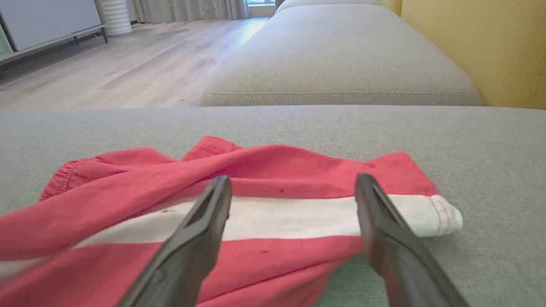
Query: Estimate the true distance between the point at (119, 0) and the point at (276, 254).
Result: around 355.8 cm
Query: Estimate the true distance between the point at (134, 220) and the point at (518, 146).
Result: around 34.0 cm
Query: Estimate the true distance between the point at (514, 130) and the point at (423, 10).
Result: around 88.6 cm
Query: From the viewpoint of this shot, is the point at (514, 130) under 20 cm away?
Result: no
